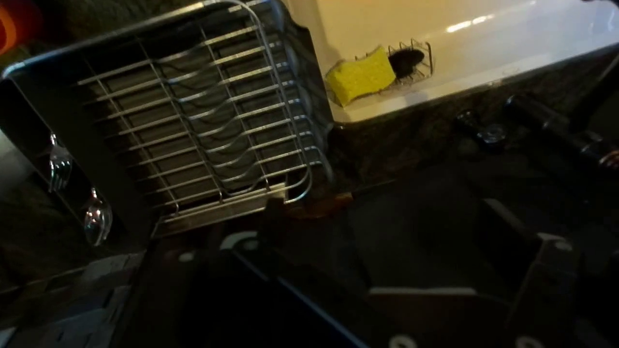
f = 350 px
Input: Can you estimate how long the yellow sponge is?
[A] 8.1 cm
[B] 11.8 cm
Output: [B] 11.8 cm
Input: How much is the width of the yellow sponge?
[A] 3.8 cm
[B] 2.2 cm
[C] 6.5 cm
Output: [C] 6.5 cm
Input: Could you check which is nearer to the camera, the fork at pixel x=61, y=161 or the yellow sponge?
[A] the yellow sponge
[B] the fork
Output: [B] the fork
